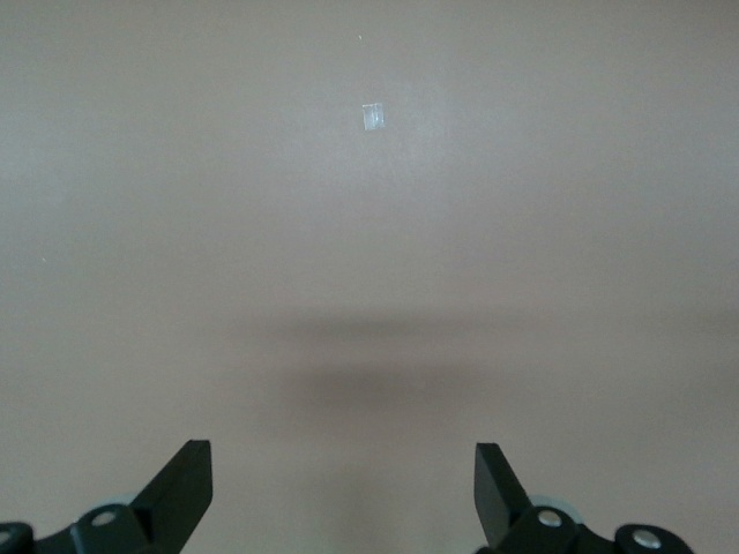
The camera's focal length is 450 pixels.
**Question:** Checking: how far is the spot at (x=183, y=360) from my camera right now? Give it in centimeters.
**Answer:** 61.0 cm

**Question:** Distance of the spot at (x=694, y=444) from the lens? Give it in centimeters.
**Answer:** 59.7 cm

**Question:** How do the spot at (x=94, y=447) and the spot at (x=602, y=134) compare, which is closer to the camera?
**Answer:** the spot at (x=602, y=134)

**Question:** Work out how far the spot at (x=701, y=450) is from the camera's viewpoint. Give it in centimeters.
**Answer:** 59.7 cm

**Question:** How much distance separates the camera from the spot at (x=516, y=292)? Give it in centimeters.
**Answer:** 57.3 cm

